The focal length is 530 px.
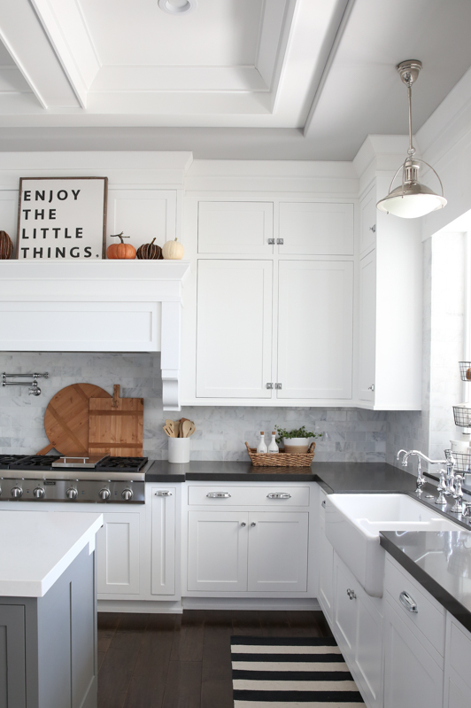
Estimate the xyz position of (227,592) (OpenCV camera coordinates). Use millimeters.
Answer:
(-48, 1514, 3302)

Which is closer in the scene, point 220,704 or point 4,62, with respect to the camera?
point 220,704

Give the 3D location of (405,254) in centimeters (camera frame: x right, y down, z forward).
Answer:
(102, -59, 332)

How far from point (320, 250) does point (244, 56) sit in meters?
1.30

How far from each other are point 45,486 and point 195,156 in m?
2.34

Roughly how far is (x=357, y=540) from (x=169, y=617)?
162 centimetres

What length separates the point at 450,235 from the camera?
3.18m

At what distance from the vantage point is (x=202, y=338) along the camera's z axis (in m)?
3.61

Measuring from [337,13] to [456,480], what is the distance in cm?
204

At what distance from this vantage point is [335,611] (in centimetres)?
285

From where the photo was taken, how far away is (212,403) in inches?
141

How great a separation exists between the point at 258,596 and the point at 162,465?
104cm

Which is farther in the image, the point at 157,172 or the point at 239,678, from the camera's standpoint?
the point at 157,172

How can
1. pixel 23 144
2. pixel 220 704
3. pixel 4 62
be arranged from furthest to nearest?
pixel 23 144 > pixel 4 62 > pixel 220 704

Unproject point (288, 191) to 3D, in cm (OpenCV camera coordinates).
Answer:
(35, -109, 371)

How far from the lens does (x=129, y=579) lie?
3.23m

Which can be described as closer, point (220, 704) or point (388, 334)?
point (220, 704)

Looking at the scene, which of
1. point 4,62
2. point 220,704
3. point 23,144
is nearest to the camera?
point 220,704

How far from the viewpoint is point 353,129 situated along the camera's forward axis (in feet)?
10.6

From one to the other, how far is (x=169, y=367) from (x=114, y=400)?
64cm

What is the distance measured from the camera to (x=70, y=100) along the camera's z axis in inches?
115

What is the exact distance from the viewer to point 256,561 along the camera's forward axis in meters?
3.31

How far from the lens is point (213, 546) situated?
3305mm
